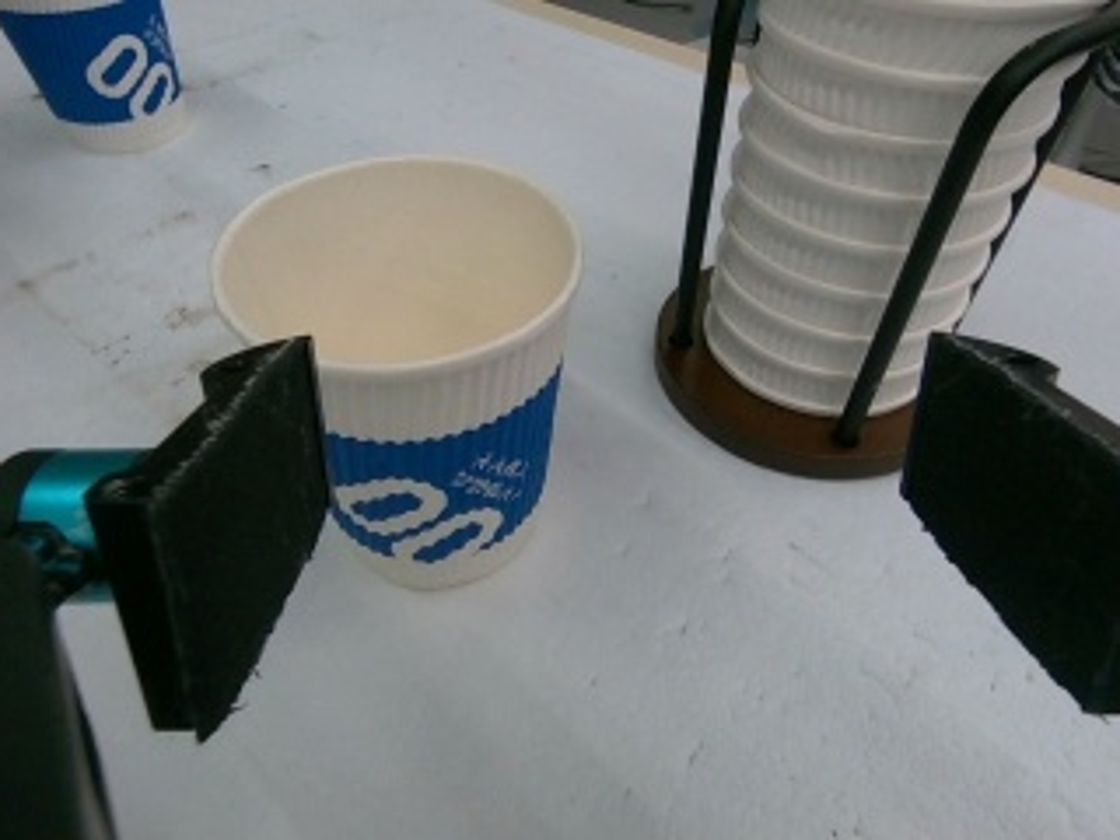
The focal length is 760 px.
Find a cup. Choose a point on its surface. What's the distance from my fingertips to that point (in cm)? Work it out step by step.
Where the fingertips would meet: at (616, 463), depth ≈ 11.2 cm
Cup: at (404, 257), depth ≈ 19.5 cm
Forward = object depth - fingertip depth = 19.5 - 11.2 = 8.3 cm
Right of the fingertips ≈ -4.8 cm
Down from the fingertips ≈ -4.8 cm
Distance = √(forward² + right² + down²) = √(8.3² + (-4.8)² + (-4.8)²) = 10.7 cm
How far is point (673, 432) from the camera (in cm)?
24.8
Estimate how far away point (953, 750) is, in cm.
17.8
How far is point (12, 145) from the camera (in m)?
0.384
